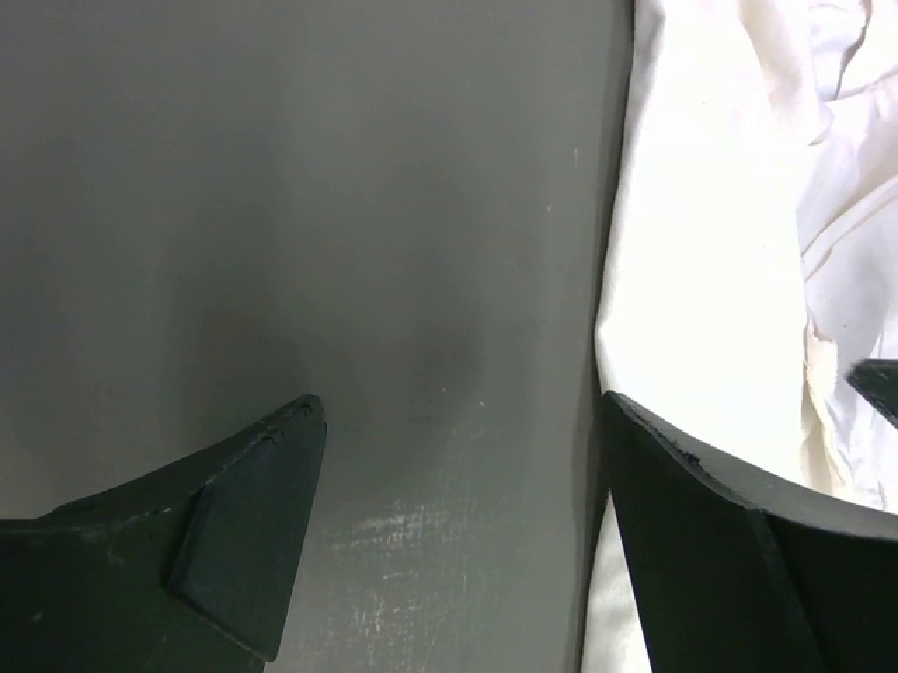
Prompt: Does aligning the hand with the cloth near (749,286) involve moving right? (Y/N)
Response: Y

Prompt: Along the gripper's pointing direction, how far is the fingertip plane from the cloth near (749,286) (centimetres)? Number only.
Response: 7.6

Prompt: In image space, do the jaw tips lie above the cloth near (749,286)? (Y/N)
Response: N

